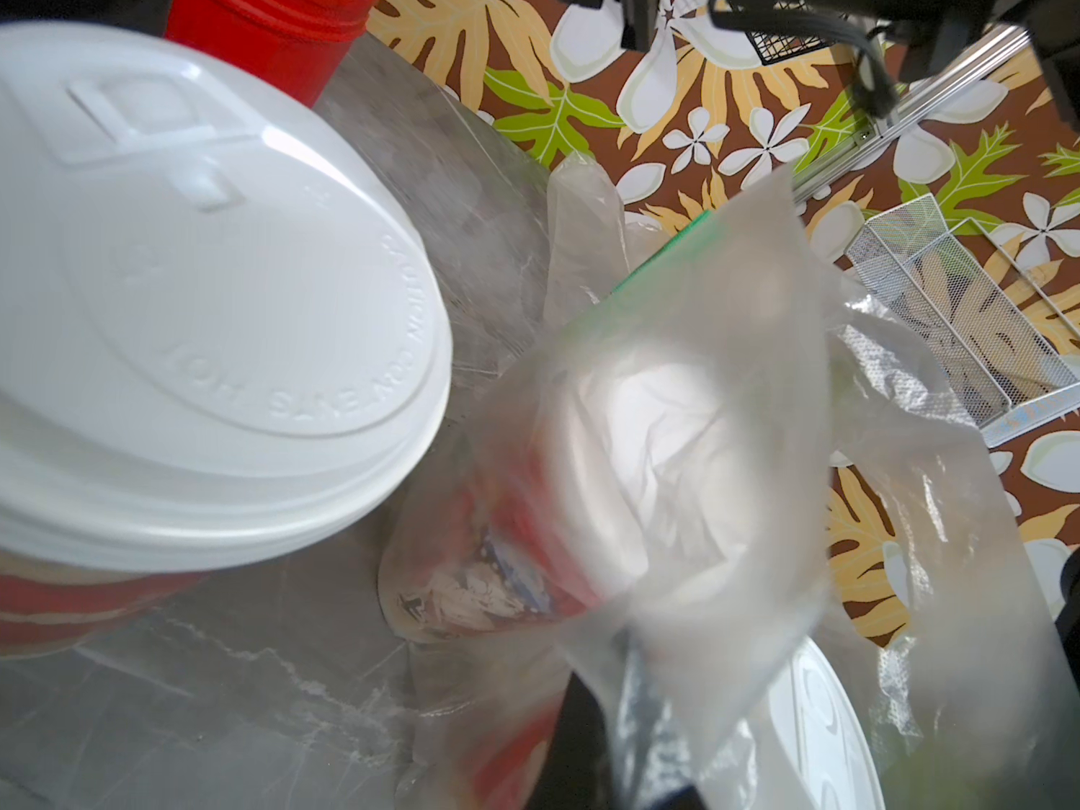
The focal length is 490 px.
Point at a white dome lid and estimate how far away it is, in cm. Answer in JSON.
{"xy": [186, 344], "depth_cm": 6.8}
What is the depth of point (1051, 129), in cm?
62.8
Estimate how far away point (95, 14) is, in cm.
8.9
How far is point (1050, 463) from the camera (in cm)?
55.5
